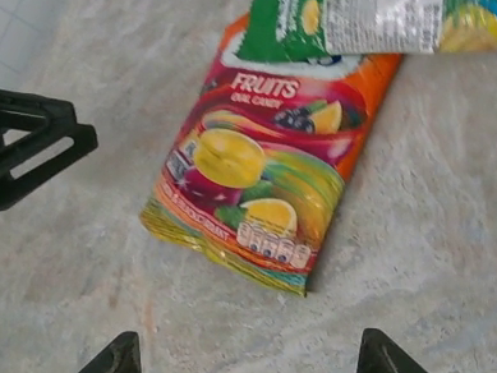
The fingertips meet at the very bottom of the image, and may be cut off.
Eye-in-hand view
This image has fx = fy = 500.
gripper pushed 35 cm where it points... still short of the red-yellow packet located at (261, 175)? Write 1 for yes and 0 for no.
0
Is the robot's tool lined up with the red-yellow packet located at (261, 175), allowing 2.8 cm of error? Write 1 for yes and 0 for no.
0
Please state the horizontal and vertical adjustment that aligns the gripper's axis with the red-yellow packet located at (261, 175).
right: 0.7 cm and down: 4.1 cm
